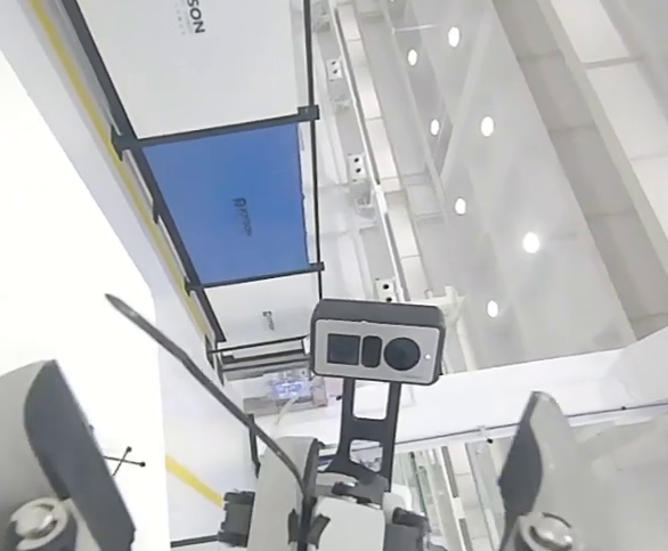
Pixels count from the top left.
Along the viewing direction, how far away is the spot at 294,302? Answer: 346.3cm
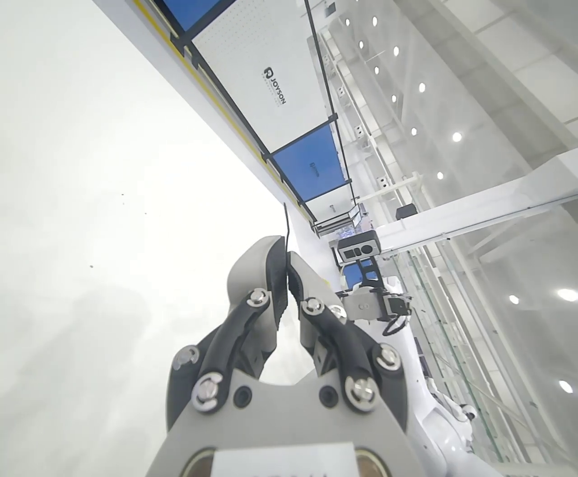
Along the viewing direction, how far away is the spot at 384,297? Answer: 28.2cm
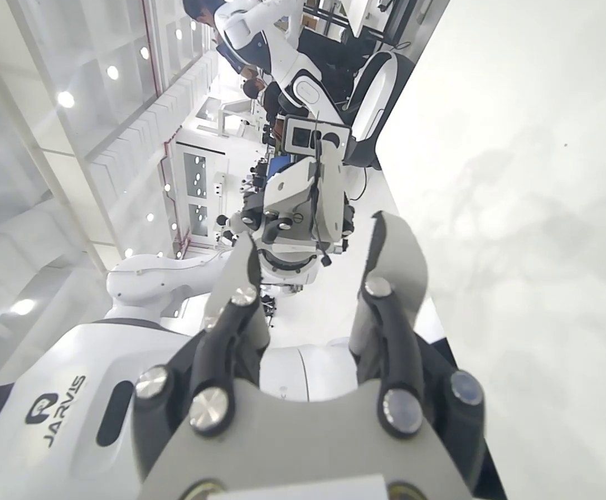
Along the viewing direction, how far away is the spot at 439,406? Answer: 6.5cm
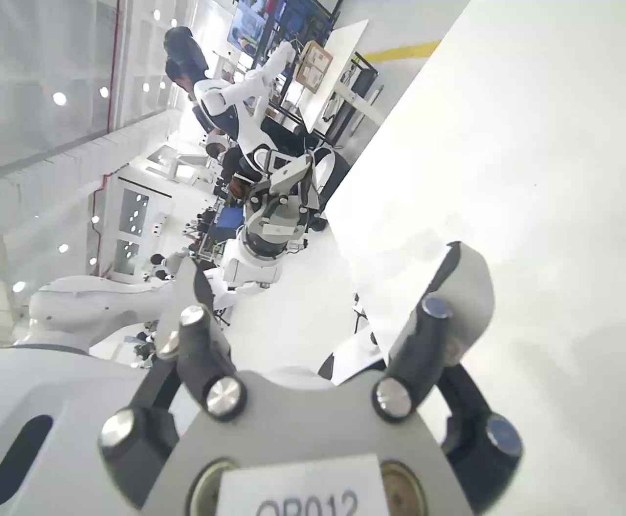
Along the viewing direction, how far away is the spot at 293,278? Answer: 198.2cm
